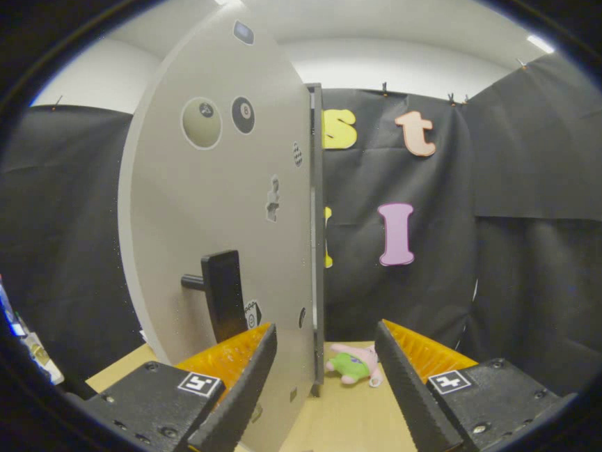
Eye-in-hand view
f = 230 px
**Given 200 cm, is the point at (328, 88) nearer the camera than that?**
Yep.

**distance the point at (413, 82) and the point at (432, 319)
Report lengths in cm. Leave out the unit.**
150.5

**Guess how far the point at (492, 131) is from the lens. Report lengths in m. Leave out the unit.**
0.676

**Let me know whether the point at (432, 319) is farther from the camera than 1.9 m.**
Nope.

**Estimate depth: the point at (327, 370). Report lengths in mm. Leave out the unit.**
657

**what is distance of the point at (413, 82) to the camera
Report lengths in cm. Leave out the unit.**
92.2

